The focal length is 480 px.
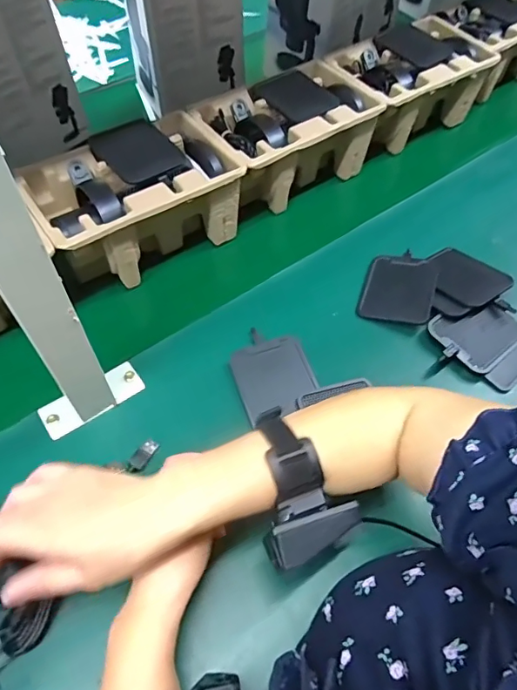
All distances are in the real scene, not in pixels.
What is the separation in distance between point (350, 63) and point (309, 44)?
115 millimetres

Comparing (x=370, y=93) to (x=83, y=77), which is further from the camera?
(x=83, y=77)

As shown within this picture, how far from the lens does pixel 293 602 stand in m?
0.395

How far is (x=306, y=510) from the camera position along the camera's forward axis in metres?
0.343

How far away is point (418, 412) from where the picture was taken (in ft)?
1.096

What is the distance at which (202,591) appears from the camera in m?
0.417

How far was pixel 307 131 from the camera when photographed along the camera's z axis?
58.8cm

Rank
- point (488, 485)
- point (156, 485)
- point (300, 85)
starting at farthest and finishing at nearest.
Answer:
point (300, 85) > point (156, 485) > point (488, 485)

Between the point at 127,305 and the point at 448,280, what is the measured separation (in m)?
0.390

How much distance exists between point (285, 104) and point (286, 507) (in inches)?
20.30

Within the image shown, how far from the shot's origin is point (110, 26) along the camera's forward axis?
936mm

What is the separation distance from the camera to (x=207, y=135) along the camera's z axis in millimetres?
584

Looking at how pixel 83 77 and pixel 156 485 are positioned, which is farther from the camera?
pixel 83 77

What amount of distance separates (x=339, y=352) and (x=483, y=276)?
194 millimetres

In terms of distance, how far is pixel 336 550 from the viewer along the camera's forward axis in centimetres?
41.3

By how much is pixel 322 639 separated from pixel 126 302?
0.444 m

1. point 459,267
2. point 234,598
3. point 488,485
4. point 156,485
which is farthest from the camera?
point 459,267

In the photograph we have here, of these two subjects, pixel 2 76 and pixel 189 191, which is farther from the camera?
pixel 2 76

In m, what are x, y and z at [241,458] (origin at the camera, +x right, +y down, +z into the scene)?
(-0.012, 0.078, 0.333)

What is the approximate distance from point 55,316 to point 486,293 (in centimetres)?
45.3

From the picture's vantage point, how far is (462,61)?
0.705m

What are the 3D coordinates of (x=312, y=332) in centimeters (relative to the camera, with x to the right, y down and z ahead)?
(6.3, -1.5, 56.0)

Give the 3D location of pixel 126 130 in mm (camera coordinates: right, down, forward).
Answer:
(-156, -254, 574)
